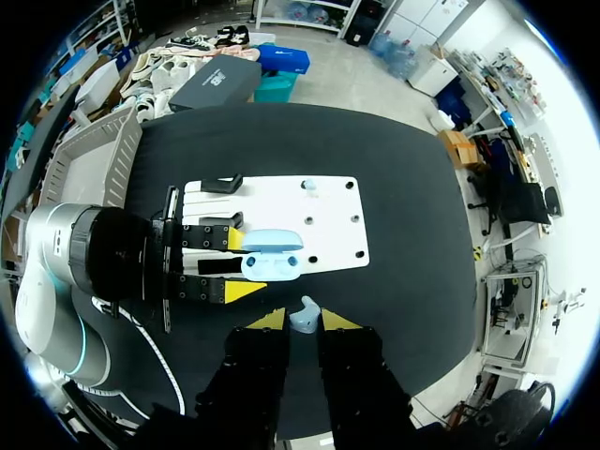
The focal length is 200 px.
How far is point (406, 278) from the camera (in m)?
0.338
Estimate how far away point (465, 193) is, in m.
1.571
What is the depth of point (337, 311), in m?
0.301
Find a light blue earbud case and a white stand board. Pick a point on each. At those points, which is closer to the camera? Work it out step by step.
Light blue earbud case: at (272, 268), depth: about 15.3 cm
White stand board: at (327, 217), depth: about 31.7 cm
Depths: 15.3 < 31.7
Closer: light blue earbud case
